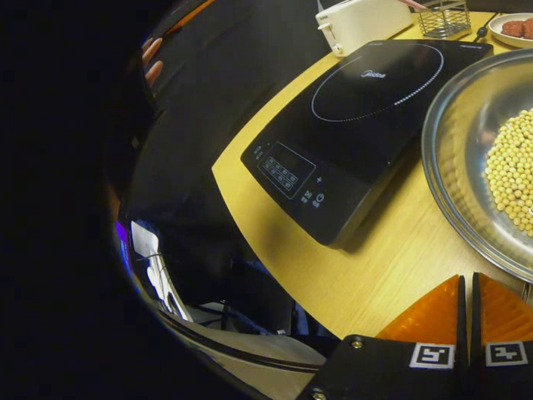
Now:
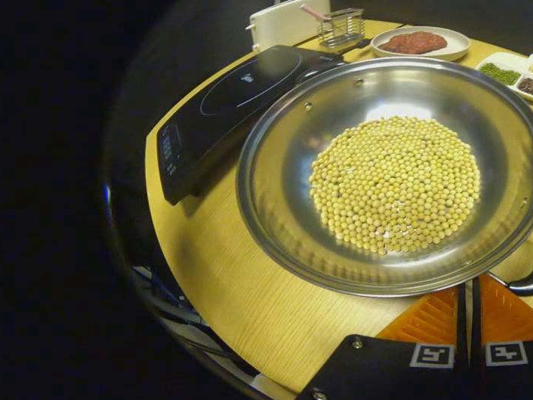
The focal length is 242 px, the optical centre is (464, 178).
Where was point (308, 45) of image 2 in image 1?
[406, 41]
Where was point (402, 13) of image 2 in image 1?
[489, 3]
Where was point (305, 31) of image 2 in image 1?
[391, 25]
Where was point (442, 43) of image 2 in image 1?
out of view
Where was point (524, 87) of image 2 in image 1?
out of view
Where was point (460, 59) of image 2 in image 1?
out of view
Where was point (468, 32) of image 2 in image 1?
out of view
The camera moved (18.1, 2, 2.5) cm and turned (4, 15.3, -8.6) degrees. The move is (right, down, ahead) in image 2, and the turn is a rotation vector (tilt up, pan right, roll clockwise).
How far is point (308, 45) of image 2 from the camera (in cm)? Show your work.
Same point in image 1: (406, 41)
Lens distortion: too large to triangulate
Estimated depth ≈ 41.1 cm
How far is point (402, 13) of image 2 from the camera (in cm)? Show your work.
Same point in image 1: (489, 3)
Lens distortion: too large to triangulate
Estimated depth ≈ 51.8 cm
